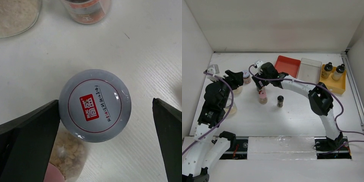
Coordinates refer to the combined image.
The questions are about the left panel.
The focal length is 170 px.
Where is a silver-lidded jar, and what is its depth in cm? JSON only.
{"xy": [95, 105], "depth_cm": 13.8}
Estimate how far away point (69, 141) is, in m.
0.228
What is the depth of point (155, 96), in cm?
23.3
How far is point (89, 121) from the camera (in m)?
0.138
